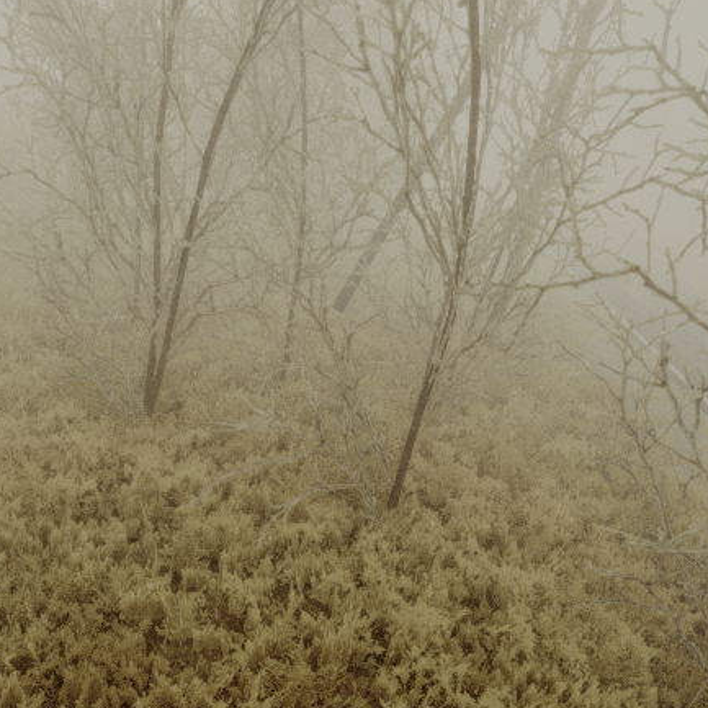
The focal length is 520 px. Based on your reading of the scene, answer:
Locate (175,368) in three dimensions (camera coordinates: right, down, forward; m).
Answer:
(-2.86, 0.23, 8.70)

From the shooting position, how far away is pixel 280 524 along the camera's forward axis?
6372 millimetres

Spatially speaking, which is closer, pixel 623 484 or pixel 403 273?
pixel 623 484

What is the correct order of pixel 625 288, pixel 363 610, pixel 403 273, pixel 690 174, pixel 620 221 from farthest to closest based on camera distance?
pixel 620 221
pixel 625 288
pixel 403 273
pixel 363 610
pixel 690 174

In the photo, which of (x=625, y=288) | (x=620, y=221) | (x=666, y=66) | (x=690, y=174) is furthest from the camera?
(x=620, y=221)

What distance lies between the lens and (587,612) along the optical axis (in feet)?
17.6

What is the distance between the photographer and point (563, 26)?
8093mm

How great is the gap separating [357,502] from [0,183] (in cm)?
1457

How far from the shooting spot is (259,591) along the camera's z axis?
5.18m

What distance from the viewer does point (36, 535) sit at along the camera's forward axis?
214 inches

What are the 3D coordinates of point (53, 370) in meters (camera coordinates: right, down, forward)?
(-4.07, 0.22, 7.41)

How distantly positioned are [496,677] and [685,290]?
22.8m

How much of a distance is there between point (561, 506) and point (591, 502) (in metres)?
0.52

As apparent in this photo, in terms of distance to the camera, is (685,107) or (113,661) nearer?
(113,661)

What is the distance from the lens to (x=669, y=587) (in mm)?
6310

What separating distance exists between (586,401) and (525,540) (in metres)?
5.01

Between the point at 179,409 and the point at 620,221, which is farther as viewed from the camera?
the point at 620,221

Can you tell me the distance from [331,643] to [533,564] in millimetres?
2726

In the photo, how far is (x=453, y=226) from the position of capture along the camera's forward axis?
4.98 metres

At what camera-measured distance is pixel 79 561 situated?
204 inches

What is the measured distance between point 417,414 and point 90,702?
12.0 feet

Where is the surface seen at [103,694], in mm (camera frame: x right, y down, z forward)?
(-1910, 2620, 4199)

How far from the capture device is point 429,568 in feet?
19.4
